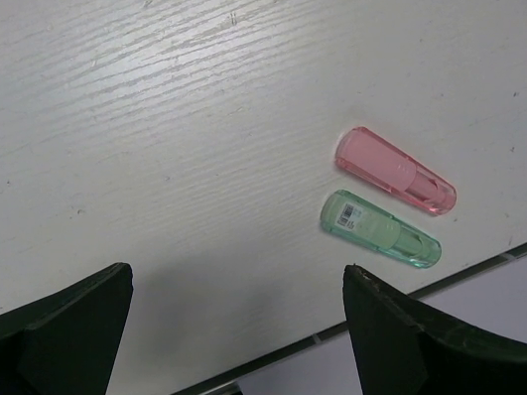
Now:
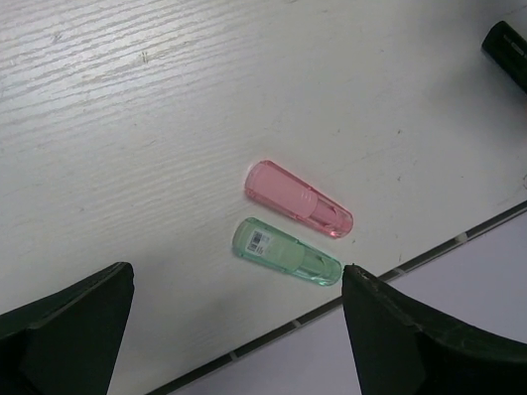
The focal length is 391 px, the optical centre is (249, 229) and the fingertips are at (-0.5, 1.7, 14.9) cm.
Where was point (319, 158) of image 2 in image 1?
[419, 125]
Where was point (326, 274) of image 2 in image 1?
[423, 255]
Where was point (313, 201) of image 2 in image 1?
[411, 173]
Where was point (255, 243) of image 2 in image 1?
[346, 217]
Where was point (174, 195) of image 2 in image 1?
[260, 164]
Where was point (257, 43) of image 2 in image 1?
out of view
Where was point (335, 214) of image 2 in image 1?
[436, 188]
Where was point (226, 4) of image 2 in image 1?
out of view
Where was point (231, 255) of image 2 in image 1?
[319, 230]
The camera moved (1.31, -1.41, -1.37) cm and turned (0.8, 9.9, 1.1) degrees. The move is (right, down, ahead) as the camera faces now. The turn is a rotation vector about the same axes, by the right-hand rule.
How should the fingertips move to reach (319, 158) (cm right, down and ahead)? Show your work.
Same point in image 1: (419, 125)
Lens distortion: small
Without the rotation = (419, 125) rotated by (-0.8, -9.9, -1.1) degrees = (341, 134)
Shift in y = 134 - 158 = -24 px
Pixels from centre = 134 - 229 = -95 px
Depth = (focal length * move down - pixels from centre * move ahead) / shift = (391 * (-1.41) - (-95) * (-1.37)) / (-24) = (-551.31 - 130.15) / (-24) = -681.46 / (-24) = 28.4 cm
Right of the camera = (x - centre x) * depth / focal length = (319 - 249) * 28.4 / 391 = 5.1 cm
Down from the camera = (y - centre y) * depth / focal length = (158 - 229) * 28.4 / 391 = -5.2 cm
Offset = (right, down, depth) - fingertips = (5.1, -5.2, 28.4) - (-0.5, 1.7, 14.9) = (5.6, -6.9, 13.5) cm
Between the fingers? no
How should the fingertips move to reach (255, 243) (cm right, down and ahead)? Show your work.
Same point in image 1: (346, 217)
Lens distortion: small
Without the rotation = (346, 217) rotated by (-0.8, -9.9, -1.1) degrees = (276, 222)
Shift in x = 276 - 255 = 21 px
Pixels from centre = 276 - 249 = 27 px
Depth = (focal length * move right - pixels from centre * move ahead) / shift = (391 * 1.31 - 27 * (-1.37)) / 21 = (512.21 - (-36.99)) / 21 = 549.2 / 21 = 26.2 cm
Right of the camera = (x - centre x) * depth / focal length = (255 - 249) * 26.2 / 391 = 0.4 cm
Down from the camera = (y - centre y) * depth / focal length = (243 - 229) * 26.2 / 391 = 0.9 cm
Offset = (right, down, depth) - fingertips = (0.4, 0.9, 26.2) - (-0.5, 1.7, 14.9) = (0.9, -0.8, 11.3) cm
Between the fingers? no
